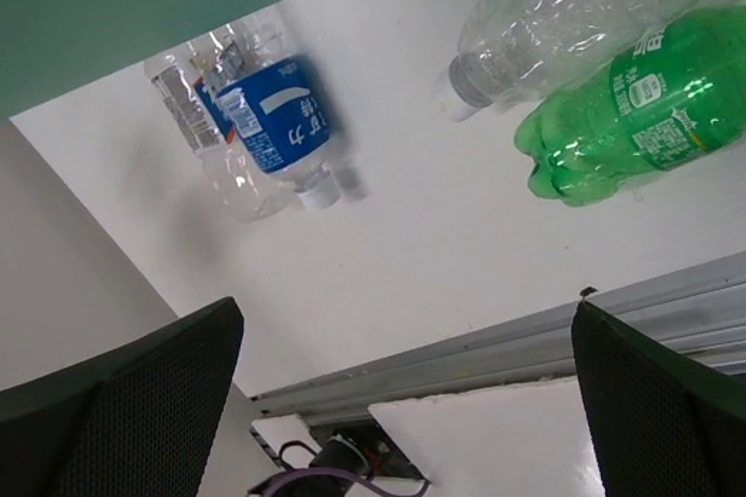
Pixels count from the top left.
In photo terms, if a rope tied to the green bottle near (679,96) is pulled rightwards, does the green bottle near (679,96) move toward the centre or away from the centre?
(A) away from the centre (B) toward the centre
(A)
Camera's-eye view: which sideways move, right or left, would risk hitting the green bottle near (679,96)?
(A) left (B) right
(B)
